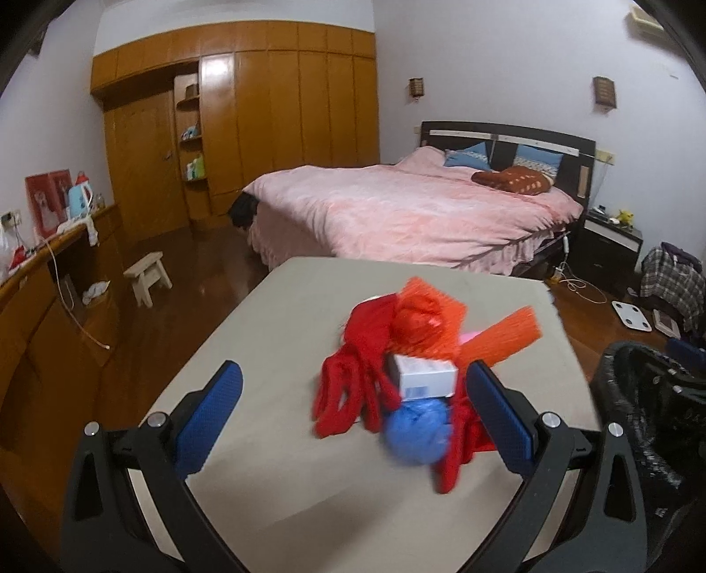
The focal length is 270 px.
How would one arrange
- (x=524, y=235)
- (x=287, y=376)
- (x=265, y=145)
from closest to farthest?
(x=287, y=376)
(x=524, y=235)
(x=265, y=145)

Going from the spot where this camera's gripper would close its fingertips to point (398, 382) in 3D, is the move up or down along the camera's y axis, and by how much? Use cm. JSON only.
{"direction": "down", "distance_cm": 5.4}

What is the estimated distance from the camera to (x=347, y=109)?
2982 mm

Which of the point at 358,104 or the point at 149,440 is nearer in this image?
the point at 149,440

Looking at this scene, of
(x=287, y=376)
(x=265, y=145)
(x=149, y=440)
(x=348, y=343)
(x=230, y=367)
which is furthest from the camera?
(x=265, y=145)

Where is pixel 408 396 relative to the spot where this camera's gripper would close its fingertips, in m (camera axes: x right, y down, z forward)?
(0.051, 0.067, 0.111)

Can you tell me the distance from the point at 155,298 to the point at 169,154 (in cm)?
220.6

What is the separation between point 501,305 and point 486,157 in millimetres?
2273

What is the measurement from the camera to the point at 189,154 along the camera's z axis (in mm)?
2413

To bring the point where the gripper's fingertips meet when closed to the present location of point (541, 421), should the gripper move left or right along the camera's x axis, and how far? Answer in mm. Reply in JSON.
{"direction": "right", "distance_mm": 58}

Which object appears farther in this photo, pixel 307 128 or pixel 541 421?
pixel 307 128

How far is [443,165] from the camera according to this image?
2.185 metres

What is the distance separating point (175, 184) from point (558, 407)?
149.25 inches

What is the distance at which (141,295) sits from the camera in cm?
136.0

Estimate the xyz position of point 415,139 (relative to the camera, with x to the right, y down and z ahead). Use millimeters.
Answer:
(740, -1832, 2889)

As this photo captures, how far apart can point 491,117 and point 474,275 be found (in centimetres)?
241.2

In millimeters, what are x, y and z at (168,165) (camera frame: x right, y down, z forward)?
(-2323, -1537, 2525)

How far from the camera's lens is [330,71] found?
8.500 feet

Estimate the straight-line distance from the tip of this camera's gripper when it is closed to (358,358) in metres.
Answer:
0.128

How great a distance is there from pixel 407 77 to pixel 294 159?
1792mm

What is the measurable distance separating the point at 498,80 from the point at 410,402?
9.285 ft

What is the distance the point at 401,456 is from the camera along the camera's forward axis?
0.689ft

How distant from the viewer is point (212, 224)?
2.787 metres

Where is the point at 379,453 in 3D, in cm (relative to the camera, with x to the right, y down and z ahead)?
(2.4, 15.9, 22.9)

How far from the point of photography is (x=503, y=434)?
7.2 centimetres

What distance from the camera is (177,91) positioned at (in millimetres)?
1935
